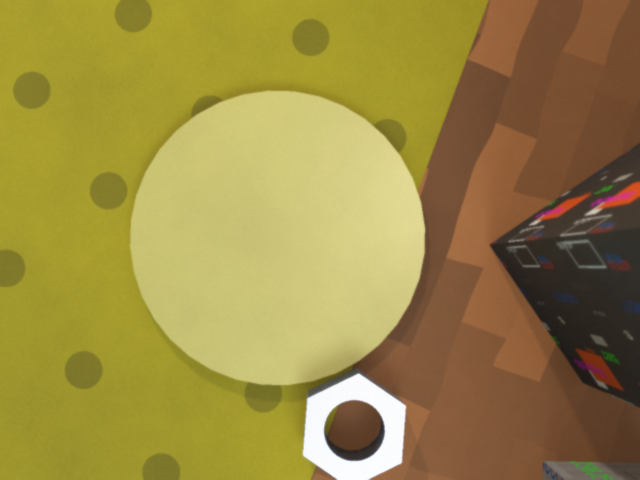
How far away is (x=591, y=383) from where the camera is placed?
28.2 cm

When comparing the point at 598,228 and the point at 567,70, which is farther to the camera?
the point at 567,70

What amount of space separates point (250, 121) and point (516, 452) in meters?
0.147

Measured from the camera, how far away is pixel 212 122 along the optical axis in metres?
0.292

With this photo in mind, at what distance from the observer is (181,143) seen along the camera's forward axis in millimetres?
292

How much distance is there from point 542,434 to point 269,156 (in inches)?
5.32

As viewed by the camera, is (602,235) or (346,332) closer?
(602,235)

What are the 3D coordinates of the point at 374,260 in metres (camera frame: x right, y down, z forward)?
(0.019, 0.007, 0.291)

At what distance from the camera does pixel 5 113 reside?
0.972 ft

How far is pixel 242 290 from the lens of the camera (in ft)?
0.953

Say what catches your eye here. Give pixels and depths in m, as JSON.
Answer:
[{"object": "nut", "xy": [366, 456], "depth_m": 0.280}]

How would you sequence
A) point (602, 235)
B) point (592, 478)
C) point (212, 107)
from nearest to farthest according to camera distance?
point (602, 235), point (592, 478), point (212, 107)

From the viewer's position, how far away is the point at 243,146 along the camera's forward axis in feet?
0.958

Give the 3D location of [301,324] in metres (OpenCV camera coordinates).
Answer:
(-0.006, 0.029, 0.290)

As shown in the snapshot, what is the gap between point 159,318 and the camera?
290 millimetres

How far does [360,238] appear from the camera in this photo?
0.291 m

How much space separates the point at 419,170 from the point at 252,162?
58mm

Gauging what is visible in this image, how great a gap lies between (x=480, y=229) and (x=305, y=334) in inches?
2.80
